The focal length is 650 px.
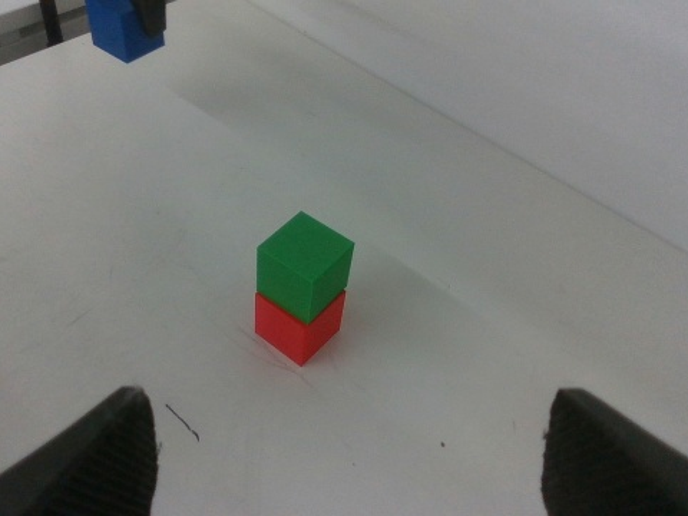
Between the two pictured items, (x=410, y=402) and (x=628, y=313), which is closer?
(x=410, y=402)

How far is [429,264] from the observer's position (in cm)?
59.9

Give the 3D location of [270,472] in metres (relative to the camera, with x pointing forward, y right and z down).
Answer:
(0.441, -0.051, 0.147)

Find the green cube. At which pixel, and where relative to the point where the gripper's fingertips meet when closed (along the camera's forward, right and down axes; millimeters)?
(307, 261), offset (326, -26, -30)

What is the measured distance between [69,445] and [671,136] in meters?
0.637

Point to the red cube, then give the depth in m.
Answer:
(298,328), 0.479 m

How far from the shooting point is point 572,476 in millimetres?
109

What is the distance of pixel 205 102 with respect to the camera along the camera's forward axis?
72.3cm

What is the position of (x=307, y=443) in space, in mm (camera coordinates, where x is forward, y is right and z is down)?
(460, -26, 132)

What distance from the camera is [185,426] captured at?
45.6cm

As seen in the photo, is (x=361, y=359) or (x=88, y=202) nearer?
(x=361, y=359)

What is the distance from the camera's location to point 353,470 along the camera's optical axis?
451 mm

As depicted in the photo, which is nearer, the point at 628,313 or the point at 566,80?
the point at 628,313

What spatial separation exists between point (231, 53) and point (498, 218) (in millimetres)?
390

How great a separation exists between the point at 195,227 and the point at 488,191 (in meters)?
0.302

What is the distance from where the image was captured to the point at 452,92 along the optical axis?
0.745 metres

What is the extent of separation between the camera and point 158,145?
66.2 cm

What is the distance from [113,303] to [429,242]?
0.289m

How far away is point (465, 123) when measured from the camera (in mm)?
756
